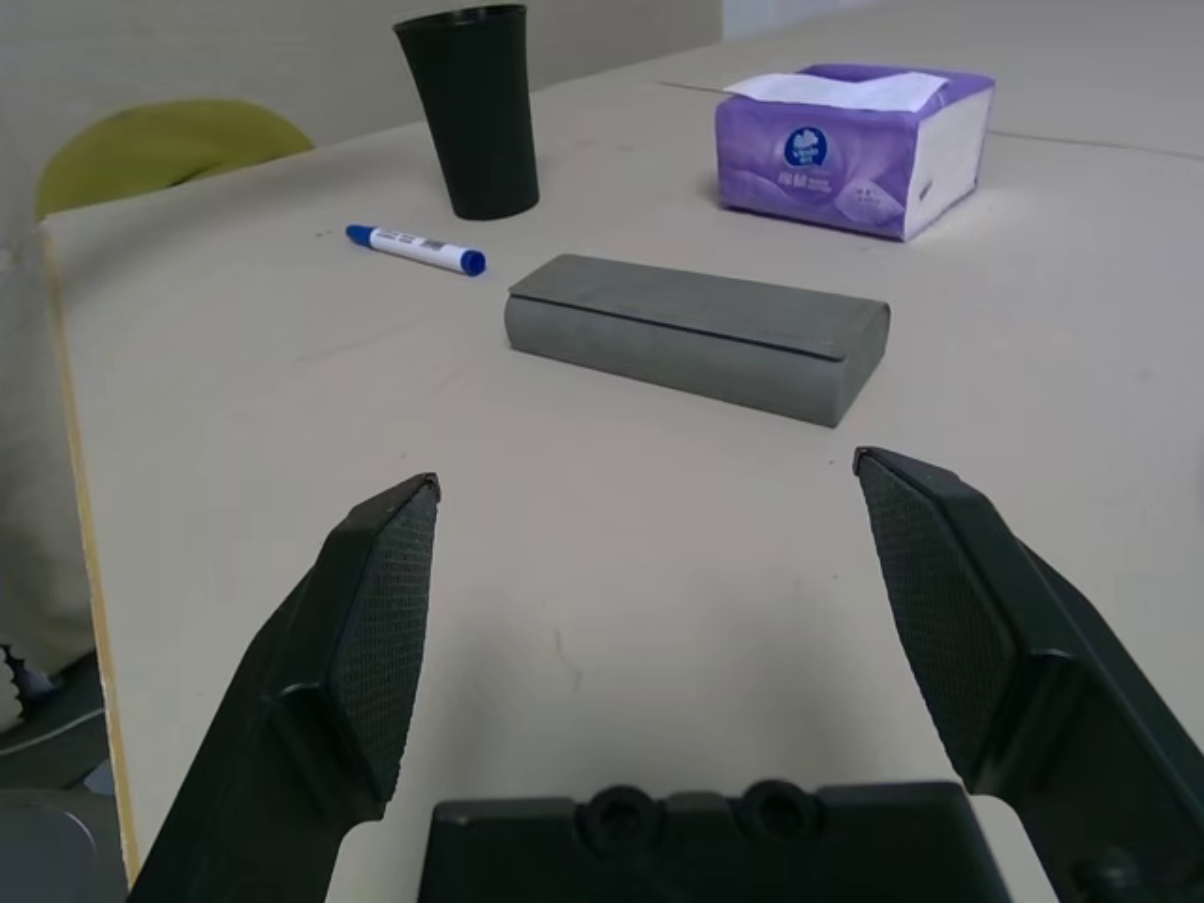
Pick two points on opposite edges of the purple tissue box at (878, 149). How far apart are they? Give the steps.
Real span ≈ 15.0 cm
Edges: (716, 132), (978, 161)
Apparent span = √((978 − 716)² + (161 − 132)²) = 264 px
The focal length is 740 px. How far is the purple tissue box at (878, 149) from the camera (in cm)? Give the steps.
Depth = focal length × real span ÷ apparent span = 740 × 15.0 ÷ 264 = 42.0 cm
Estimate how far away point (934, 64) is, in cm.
70.0
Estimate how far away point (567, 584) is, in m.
0.226
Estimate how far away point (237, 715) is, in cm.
7.7
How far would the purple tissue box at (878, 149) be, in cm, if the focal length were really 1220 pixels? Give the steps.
Depth = focal length × real span ÷ apparent span = 1220 × 15.0 ÷ 264 = 69.3 cm
